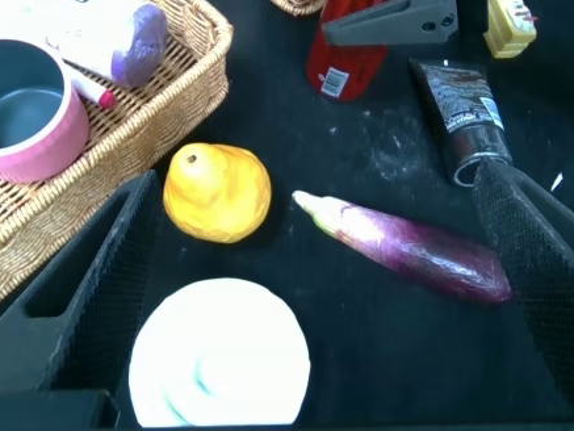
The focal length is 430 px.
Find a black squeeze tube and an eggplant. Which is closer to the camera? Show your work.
Black squeeze tube: at (451, 82), depth ≈ 37.2 cm
Eggplant: at (453, 266), depth ≈ 29.2 cm
Depths: 29.2 < 37.2
Answer: eggplant
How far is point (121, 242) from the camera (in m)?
0.090
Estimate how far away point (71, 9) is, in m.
0.285
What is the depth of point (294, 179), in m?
0.338
